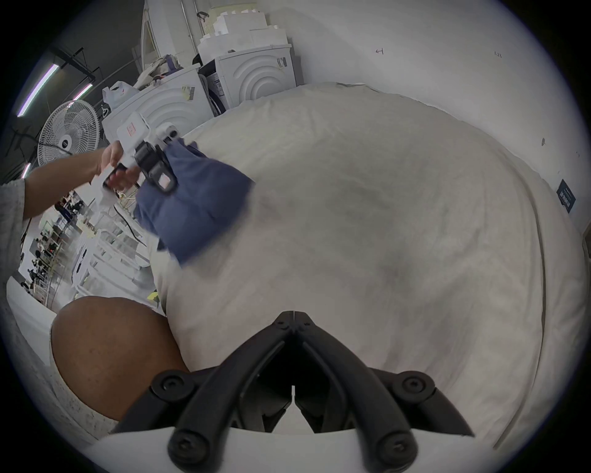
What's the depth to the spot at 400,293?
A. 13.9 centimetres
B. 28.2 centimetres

A

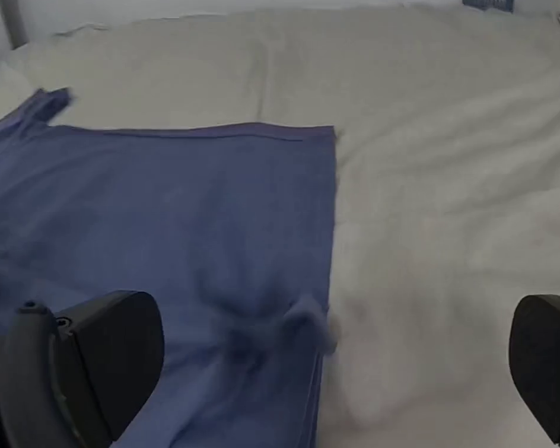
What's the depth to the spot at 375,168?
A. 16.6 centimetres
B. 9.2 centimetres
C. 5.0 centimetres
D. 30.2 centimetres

D

